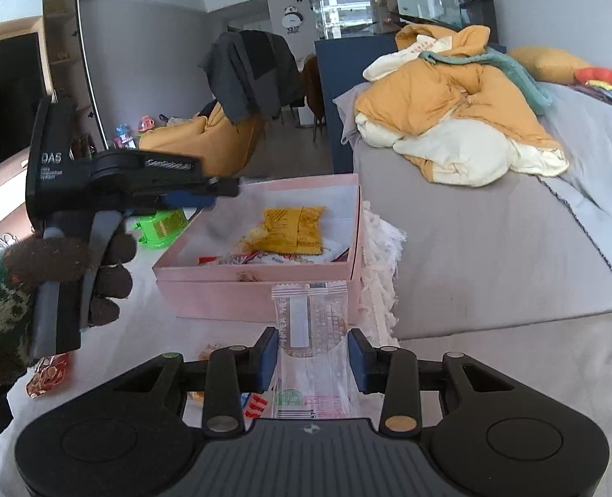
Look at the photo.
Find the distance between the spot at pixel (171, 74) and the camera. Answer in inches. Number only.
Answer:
123.6
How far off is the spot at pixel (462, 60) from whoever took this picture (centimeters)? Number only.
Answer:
77.8
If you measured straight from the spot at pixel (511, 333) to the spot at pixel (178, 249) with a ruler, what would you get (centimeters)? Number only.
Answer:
43.0
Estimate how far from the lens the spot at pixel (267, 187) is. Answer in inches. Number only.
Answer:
16.6
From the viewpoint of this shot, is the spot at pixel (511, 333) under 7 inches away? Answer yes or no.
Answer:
no
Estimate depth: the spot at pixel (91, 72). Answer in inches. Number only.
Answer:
75.0
